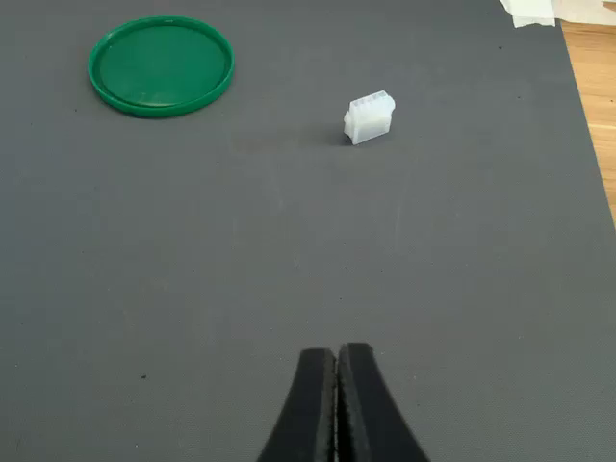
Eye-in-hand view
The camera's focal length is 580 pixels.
the white terminal aperture needed: 3.1 cm
the white terminal at column 371, row 118 to the green lid at column 160, row 64 dist: 13.8 cm
